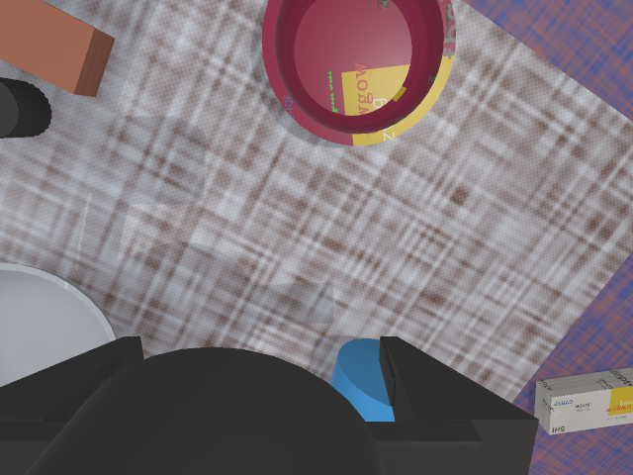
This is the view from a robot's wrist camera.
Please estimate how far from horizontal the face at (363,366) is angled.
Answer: 90 deg
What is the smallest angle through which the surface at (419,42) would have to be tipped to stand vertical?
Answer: 35 deg
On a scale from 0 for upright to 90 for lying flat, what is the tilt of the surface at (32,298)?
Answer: 90 deg
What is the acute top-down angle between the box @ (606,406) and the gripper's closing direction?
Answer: 6 deg
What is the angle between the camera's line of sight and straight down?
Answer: 17 deg
